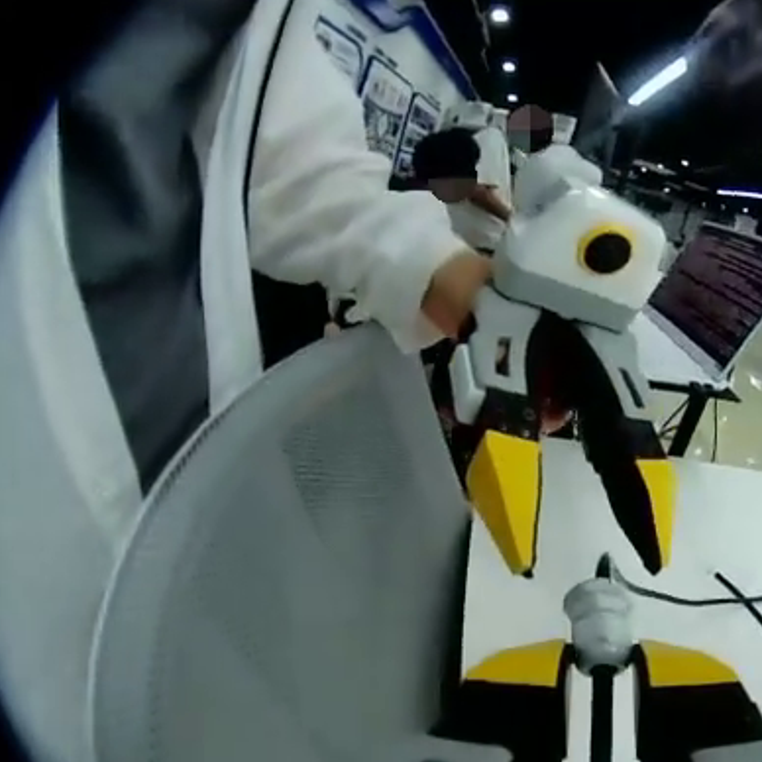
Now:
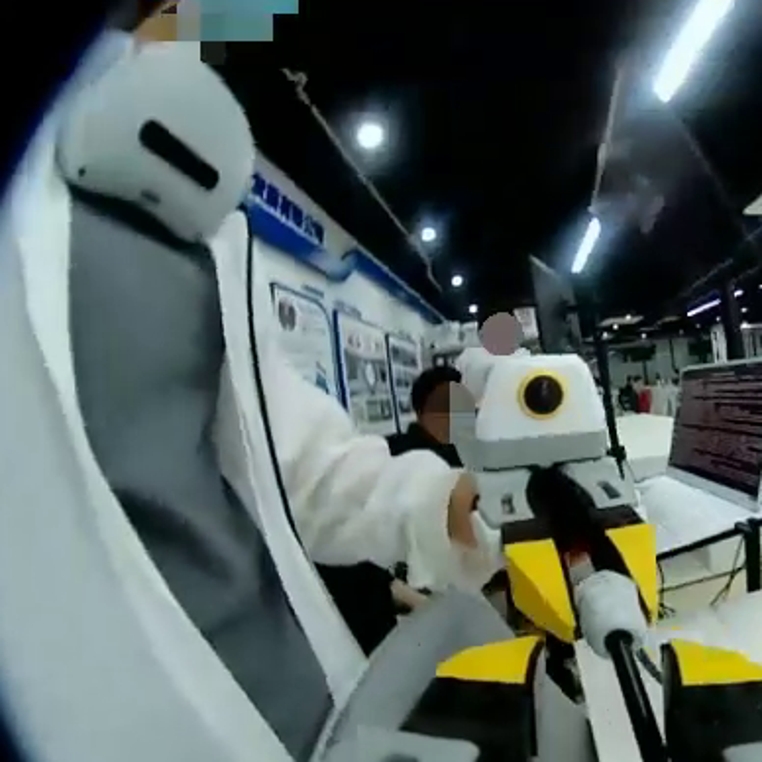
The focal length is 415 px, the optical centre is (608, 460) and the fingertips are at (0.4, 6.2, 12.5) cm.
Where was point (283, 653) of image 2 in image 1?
[169, 330]
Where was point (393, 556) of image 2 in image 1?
[345, 291]
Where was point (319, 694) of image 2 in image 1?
[192, 392]
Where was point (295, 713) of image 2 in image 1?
[156, 410]
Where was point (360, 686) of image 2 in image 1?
[244, 398]
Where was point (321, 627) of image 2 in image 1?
[227, 327]
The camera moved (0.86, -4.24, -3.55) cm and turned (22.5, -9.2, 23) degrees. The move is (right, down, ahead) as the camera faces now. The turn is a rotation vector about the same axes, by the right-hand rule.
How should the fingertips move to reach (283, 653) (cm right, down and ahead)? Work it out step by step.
Same point in image 1: (169, 330)
Lens distortion: too large to triangulate
Depth ≈ 16.1 cm
Right of the camera ≈ -18.4 cm
Down from the camera ≈ 10.9 cm
From the fingertips = (right, down, depth) − fingertips = (-18.4, 10.9, 16.1) − (0.4, 6.2, 12.5) = (-18.8, 4.7, 3.6) cm
Between the fingers? no
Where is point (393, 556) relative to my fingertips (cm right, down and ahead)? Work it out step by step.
Same point in image 1: (345, 291)
Lens distortion: too large to triangulate
Depth ≈ 31.7 cm
Right of the camera ≈ -18.6 cm
Down from the camera ≈ 8.3 cm
From the fingertips = (right, down, depth) − fingertips = (-18.6, 8.3, 31.7) − (0.4, 6.2, 12.5) = (-19.0, 2.1, 19.2) cm
Between the fingers? no
